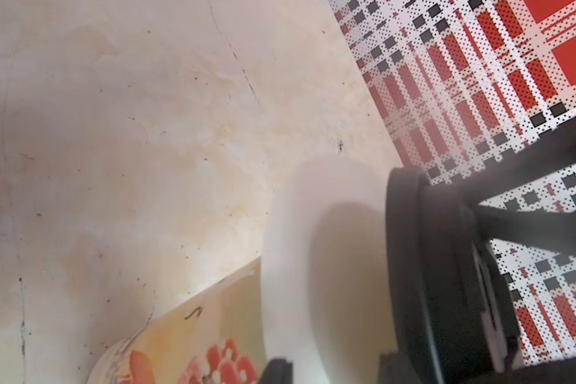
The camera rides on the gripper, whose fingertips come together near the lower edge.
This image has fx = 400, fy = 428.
[request] Is the cup seen at 184,383 on the gripper's line, within 40 mm?
(A) Yes (B) No
[reply] (B) No
[request] From where this photo was taken, how far away is the cup seen at 184,383?
(A) 155 mm (B) 366 mm (C) 101 mm (D) 238 mm
[reply] (A) 155 mm
